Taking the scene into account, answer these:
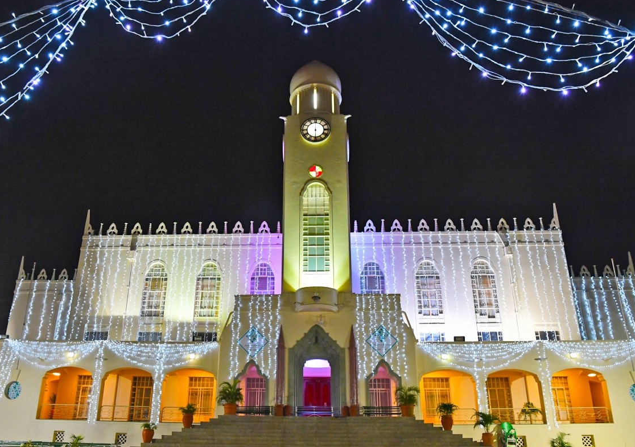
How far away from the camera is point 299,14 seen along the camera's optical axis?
1505 cm

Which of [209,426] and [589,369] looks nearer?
[209,426]

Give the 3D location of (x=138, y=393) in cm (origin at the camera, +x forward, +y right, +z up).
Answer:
(2720, -936, -891)

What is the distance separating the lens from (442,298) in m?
28.3

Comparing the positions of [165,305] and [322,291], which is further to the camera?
[165,305]

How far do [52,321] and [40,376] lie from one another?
6.30 metres

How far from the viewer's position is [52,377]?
26.1 meters

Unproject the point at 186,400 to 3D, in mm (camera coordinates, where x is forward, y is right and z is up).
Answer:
(26696, -6738, -9066)

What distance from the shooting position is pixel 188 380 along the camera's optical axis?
88.2 ft

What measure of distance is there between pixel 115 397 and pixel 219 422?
36.0 ft

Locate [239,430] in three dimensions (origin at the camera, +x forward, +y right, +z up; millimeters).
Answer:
(16882, -2545, -6721)

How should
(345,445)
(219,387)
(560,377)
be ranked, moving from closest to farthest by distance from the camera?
(345,445), (219,387), (560,377)

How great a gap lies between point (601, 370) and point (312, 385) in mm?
12998

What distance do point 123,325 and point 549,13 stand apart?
2537 cm

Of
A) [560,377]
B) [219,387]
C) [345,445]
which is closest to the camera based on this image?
[345,445]

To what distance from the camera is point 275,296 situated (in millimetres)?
23423

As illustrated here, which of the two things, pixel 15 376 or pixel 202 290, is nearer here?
pixel 15 376

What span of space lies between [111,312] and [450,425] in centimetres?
1949

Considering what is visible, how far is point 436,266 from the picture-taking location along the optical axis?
95.1ft

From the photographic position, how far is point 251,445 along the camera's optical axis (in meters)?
15.8

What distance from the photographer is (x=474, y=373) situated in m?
23.0

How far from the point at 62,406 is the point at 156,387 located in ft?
19.9

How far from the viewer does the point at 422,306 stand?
92.8ft
